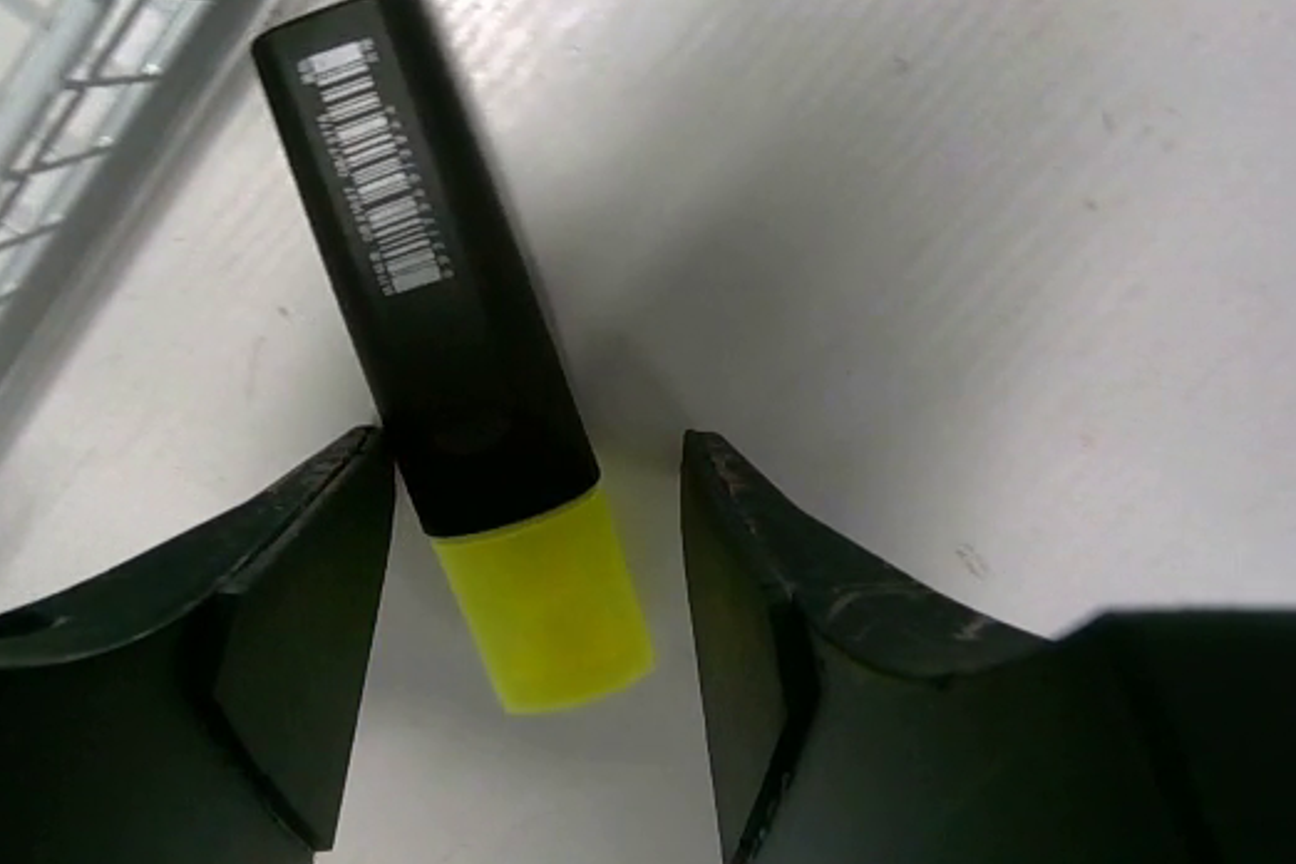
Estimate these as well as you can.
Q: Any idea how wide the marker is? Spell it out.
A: twenty-five millimetres
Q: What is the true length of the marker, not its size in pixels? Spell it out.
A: one hundred one millimetres
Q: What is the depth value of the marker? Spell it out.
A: one hundred twenty-eight millimetres
